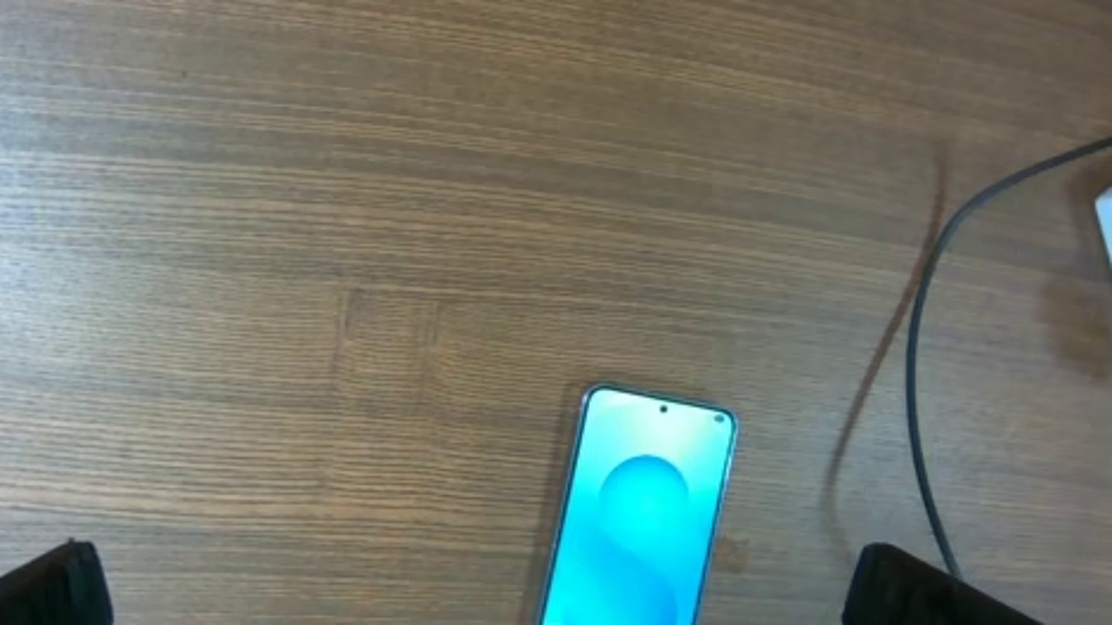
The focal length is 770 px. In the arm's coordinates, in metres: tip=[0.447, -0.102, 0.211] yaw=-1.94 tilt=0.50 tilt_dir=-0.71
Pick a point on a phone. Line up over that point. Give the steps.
Phone: pixel (656, 443)
Going straight down, the gripper lands at: (387, 399)
Offset right in the image ≈ 0.114 m
Offset up in the image ≈ -0.019 m
Image right, in the arm's axes = (cos(yaw), sin(yaw)) = (cos(-1.94), sin(-1.94)) = (-0.361, -0.933)
Image up, in the arm's axes = (-sin(yaw), cos(yaw)) = (0.933, -0.361)
Move = offset right × image right + offset up × image up = 0.114 × (-0.361, -0.933) + (-0.019) × (0.933, -0.361) = (-0.059, -0.100) m
Target = tip + move = (0.447, -0.102) + (-0.059, -0.100) = (0.388, -0.202) m
Distance to move = √((-0.059)² + (-0.100)²) = 0.116 m
Already lined up (within 0.02 m)? 0.116 ≥ 0.02, so no
